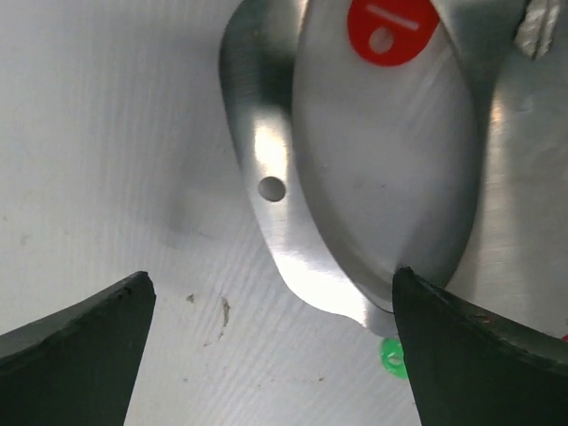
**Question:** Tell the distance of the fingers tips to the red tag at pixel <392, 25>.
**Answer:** roughly 8.9 centimetres

